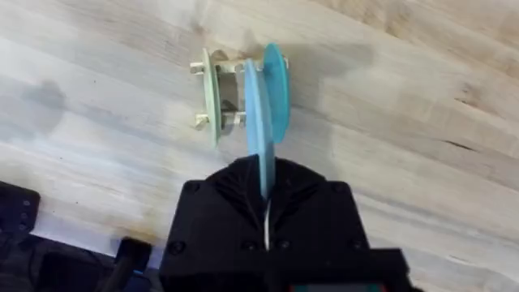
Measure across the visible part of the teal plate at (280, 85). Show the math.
Physical size ≈ 10.5 cm
Edge pixels: (272, 43), (281, 140)
Apparent size = √((281 − 272)² + (140 − 43)²) = 97 px
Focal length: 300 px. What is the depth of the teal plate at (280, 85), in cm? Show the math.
Depth = focal length × physical size / apparent size = 300 × 10.5 / 97 = 32.5 cm
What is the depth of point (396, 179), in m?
0.451
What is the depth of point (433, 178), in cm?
45.3
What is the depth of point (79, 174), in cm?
42.6
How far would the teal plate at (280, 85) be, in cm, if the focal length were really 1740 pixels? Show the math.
Depth = focal length × physical size / apparent size = 1740 × 10.5 / 97 = 188.4 cm
